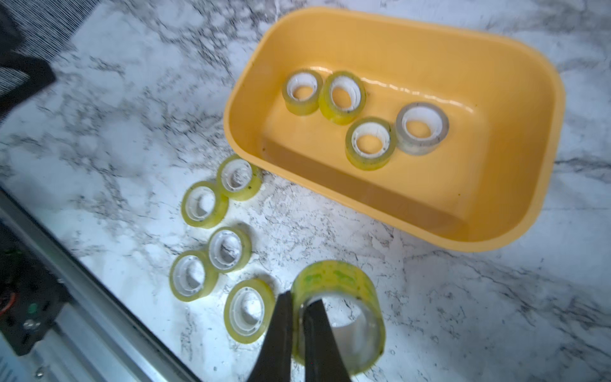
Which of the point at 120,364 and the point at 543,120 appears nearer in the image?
the point at 543,120

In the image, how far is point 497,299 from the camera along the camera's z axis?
0.177m

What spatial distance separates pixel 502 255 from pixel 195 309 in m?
0.292

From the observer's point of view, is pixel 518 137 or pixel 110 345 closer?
pixel 518 137

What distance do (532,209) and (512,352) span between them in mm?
113

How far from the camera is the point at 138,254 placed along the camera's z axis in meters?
0.252

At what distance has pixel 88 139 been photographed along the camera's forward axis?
32.4cm

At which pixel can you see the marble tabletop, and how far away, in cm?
(463,314), 17.8 cm

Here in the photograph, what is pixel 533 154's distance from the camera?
150 mm

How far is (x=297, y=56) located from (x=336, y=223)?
18.7 cm

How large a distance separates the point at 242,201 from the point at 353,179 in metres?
0.127

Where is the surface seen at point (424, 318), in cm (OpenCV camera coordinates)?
(10.7, 10.4, 18.2)

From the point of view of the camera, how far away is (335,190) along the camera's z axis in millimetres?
227

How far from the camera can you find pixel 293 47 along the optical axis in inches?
9.57

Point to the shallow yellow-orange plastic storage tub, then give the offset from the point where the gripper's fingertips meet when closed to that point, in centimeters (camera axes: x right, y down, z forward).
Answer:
[516, 109], offset (18.0, -11.1, 8.2)

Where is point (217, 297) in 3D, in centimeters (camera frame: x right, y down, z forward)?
(-8.4, 10.6, 22.2)

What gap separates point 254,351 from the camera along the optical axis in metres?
0.201

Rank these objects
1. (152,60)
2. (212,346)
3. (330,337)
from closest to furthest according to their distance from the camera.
(330,337) < (212,346) < (152,60)

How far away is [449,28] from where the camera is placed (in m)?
0.179

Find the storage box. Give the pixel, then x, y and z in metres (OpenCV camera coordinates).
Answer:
(412, 89), at (0.125, -0.100, 0.235)
